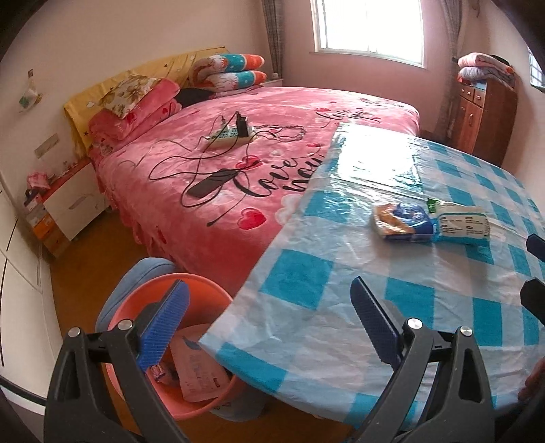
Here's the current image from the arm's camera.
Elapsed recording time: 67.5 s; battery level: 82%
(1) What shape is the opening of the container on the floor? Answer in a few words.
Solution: Round
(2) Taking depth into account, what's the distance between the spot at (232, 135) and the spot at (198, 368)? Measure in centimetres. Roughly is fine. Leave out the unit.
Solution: 72
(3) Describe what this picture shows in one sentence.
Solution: A bedroom with a pink-covered bed strewn with black cables, a blue and white checked table holding two small packets, and an orange-red bin on the floor, with black gripper fingers in the foreground.
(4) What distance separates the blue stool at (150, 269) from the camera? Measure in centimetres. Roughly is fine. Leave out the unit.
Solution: 35
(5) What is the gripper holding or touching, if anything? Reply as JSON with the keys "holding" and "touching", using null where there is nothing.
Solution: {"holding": null, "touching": null}
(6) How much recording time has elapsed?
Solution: The elapsed recording time is 67.5 s.
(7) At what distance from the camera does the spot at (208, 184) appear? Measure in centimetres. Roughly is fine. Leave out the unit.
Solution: 52
